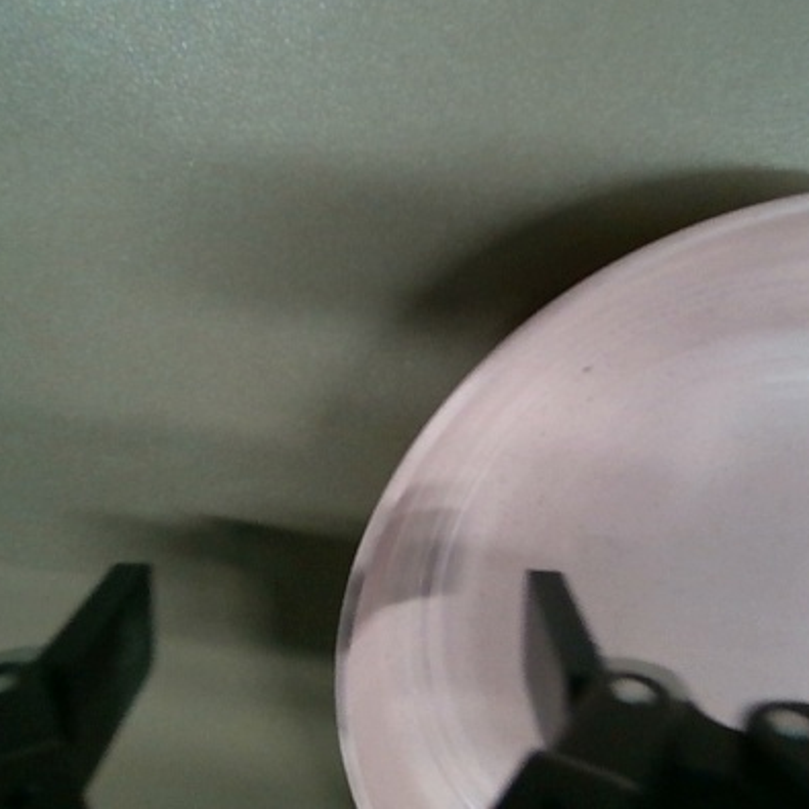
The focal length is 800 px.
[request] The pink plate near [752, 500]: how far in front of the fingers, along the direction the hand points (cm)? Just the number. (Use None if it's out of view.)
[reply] 1.1
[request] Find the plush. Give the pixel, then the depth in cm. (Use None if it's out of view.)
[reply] None
